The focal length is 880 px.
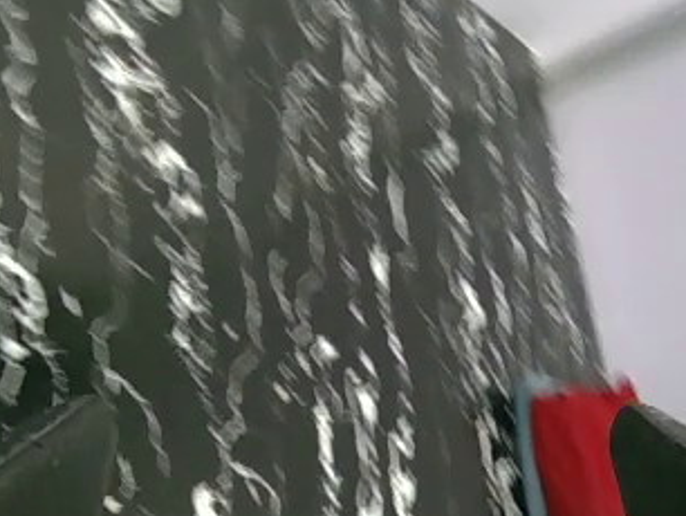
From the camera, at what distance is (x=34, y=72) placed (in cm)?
43.9

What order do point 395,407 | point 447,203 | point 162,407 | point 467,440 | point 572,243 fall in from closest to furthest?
point 162,407, point 395,407, point 467,440, point 447,203, point 572,243

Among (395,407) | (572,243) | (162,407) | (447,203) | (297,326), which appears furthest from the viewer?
(572,243)

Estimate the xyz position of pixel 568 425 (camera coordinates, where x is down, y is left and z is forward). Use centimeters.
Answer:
(13.5, -18.3, 69.5)

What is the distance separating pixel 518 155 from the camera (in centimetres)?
88.8

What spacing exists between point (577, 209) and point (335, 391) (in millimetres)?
530

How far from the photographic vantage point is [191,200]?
0.50 m

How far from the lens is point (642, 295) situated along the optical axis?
957 millimetres

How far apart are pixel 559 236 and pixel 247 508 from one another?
0.55m

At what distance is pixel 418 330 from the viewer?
2.097 feet

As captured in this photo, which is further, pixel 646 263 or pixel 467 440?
pixel 646 263

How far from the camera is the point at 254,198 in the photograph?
54.0 centimetres

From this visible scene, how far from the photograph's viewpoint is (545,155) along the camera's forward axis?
0.95 meters

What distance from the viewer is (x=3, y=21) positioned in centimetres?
43.3

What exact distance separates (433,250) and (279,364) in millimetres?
226

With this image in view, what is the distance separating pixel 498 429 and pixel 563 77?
53.8cm

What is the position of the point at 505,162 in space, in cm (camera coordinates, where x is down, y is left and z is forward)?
(-9.2, -16.0, 85.8)

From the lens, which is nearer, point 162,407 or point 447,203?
point 162,407

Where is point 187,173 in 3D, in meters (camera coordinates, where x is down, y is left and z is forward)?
(-0.047, 0.087, 0.501)

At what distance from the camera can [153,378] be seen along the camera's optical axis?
434mm

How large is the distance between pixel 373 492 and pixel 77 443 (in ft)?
1.41

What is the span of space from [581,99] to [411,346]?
0.55 metres

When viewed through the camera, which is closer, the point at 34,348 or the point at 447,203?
the point at 34,348
